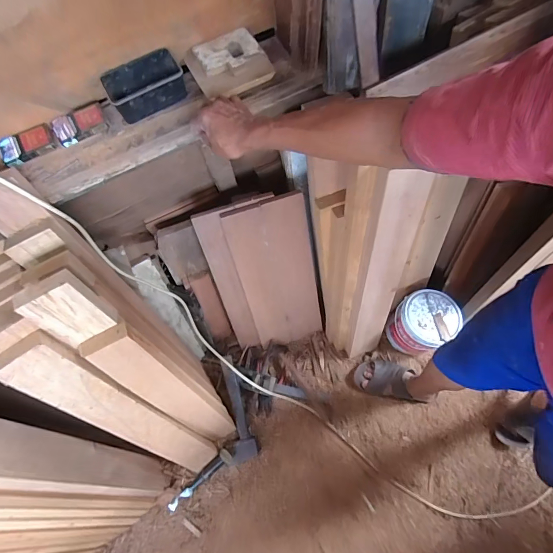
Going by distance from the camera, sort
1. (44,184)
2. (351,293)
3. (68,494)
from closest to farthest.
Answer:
1. (44,184)
2. (68,494)
3. (351,293)

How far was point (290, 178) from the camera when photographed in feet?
3.313

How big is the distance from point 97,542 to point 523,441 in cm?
136.5

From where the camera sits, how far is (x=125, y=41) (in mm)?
622

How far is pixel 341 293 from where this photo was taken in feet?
3.275

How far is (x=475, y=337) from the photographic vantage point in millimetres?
708

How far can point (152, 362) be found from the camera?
74.4cm

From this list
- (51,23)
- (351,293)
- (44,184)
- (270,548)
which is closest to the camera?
(51,23)

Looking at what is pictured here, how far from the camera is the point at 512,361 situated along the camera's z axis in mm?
637

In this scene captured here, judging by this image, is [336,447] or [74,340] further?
[336,447]

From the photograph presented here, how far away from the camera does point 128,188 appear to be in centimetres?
94.5

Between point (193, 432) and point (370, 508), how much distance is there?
0.624m

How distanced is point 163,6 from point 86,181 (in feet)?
1.133

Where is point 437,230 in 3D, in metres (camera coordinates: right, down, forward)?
(0.438, -0.125, 0.959)

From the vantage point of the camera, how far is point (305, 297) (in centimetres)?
120.4

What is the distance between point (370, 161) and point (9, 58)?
594 mm

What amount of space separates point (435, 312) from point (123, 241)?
0.989 m

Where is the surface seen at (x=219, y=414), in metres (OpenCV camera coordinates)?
(-0.173, 0.416, 1.070)

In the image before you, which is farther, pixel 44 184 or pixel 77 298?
pixel 44 184

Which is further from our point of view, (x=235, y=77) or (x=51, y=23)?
(x=235, y=77)

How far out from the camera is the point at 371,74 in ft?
1.959

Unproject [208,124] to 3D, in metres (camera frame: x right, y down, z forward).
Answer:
(-0.109, -0.242, 0.554)

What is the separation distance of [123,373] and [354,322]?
26.69 inches
